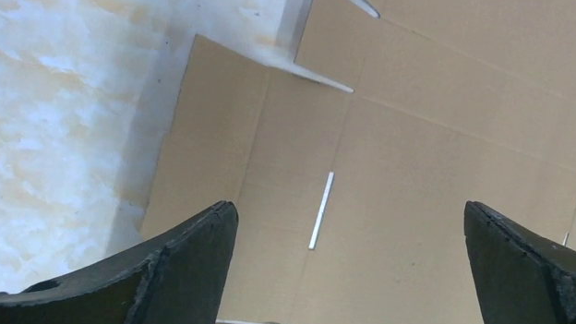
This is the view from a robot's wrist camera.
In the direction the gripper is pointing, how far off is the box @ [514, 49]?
Along where the gripper points, the separation between its tips and the box @ [514, 49] is 21.4 cm.

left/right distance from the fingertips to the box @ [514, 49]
The horizontal offset in the image from the tool tip to the box @ [514, 49] is 14.3 cm right.

